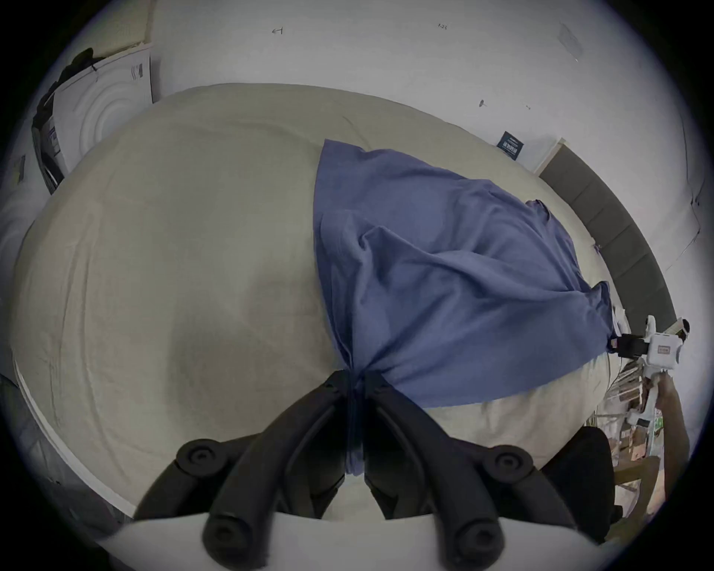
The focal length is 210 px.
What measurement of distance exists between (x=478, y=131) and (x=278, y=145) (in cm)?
111.4

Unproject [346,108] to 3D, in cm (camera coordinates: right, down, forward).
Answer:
(-2.8, -44.3, 40.2)

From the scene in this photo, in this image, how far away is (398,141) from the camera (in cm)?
33.1

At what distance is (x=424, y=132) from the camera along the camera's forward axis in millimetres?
444

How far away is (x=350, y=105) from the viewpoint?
43.5 cm

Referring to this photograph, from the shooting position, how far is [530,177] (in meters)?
0.68

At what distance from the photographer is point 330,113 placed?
0.35 meters

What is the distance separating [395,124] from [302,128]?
26.4 cm

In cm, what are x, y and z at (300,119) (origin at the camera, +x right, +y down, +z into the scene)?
(-10.2, -30.0, 29.4)

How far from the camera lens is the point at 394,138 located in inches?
13.23

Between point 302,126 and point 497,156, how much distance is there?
0.80 meters

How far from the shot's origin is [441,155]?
0.36 meters

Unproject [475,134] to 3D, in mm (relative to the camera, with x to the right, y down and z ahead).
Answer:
(617, -797, 804)

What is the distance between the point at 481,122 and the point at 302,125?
1.03 metres

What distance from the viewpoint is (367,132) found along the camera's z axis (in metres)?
0.32

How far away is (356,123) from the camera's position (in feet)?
1.09
